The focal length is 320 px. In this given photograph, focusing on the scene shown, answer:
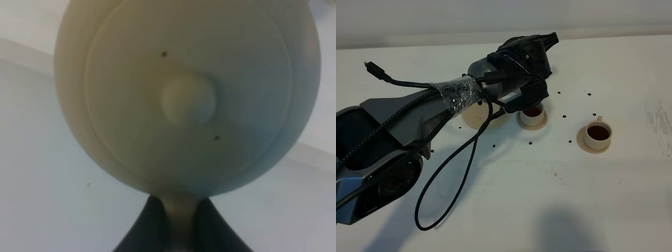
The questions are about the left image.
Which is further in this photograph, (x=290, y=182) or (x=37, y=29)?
(x=290, y=182)

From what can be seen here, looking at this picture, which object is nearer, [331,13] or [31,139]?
[331,13]

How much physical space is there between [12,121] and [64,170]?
0.069m

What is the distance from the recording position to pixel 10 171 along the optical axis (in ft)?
1.045

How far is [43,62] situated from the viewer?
300 millimetres

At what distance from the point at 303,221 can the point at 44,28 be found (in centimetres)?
34.1

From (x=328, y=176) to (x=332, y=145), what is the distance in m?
0.049

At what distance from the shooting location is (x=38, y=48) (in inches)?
11.04

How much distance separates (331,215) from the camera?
0.375 metres

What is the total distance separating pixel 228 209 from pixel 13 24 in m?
0.281

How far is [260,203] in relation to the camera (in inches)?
14.50

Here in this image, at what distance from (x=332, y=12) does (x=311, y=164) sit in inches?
8.25

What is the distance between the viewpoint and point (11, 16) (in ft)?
0.817

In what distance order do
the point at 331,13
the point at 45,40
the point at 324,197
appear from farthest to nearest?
the point at 324,197 > the point at 45,40 > the point at 331,13

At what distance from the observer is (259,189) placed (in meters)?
0.362

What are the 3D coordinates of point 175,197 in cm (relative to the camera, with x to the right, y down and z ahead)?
(0.3, 2.3, 10.3)

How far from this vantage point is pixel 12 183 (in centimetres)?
32.2

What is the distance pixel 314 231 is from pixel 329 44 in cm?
25.2

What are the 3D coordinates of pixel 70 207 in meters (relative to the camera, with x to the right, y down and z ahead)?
(-0.103, 0.088, 0.343)

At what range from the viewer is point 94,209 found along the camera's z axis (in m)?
0.348

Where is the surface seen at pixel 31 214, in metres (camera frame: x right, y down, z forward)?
(-0.141, 0.093, 0.334)

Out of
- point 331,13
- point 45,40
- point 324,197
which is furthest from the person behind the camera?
point 324,197
